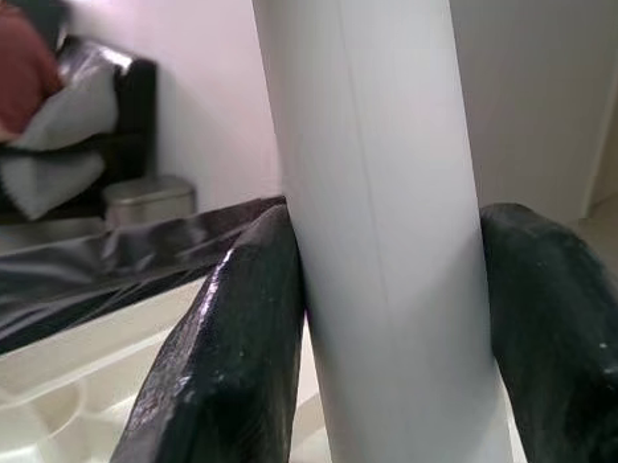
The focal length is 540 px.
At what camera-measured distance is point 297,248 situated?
0.089 metres

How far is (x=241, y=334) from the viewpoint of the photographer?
63 millimetres

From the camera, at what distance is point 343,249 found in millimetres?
81

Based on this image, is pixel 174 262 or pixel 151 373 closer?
pixel 151 373

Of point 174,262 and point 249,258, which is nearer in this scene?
point 249,258

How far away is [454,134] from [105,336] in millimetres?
362

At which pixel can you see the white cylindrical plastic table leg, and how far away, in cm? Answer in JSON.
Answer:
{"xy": [365, 184], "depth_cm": 7.8}

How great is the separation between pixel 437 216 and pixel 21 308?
0.460m

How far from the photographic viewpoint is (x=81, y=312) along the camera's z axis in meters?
0.453

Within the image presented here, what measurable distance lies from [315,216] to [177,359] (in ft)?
0.102

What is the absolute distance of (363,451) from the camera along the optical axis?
8.8 centimetres

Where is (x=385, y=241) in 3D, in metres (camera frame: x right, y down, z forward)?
(0.011, 0.001, 0.079)

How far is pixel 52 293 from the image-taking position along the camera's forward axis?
47.7cm

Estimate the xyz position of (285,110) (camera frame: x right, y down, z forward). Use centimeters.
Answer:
(-0.4, -1.9, 8.4)

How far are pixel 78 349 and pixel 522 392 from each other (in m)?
0.361

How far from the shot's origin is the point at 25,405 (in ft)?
1.102

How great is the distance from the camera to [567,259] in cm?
6.8
